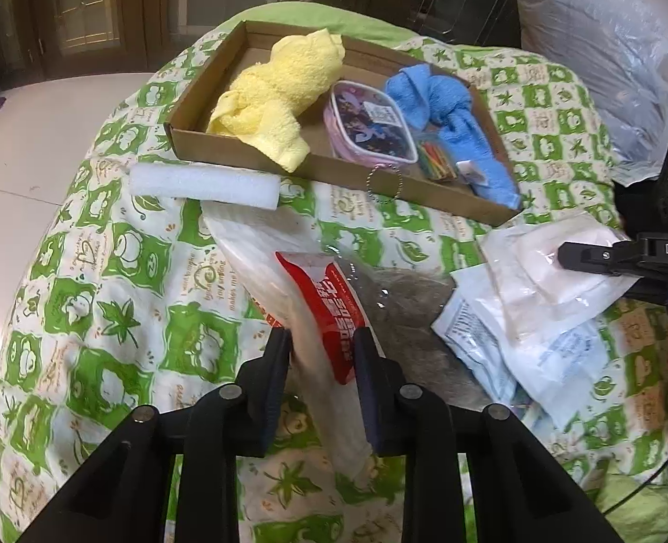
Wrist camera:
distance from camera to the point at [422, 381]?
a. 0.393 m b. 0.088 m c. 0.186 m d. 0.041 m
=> c
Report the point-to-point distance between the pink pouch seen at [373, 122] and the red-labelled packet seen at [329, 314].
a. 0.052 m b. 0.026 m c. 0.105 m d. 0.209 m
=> d
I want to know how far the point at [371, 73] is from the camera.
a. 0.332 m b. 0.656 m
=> a
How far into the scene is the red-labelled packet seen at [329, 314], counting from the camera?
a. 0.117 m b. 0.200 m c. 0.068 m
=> a
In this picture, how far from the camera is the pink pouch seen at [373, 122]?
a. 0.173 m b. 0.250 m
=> b
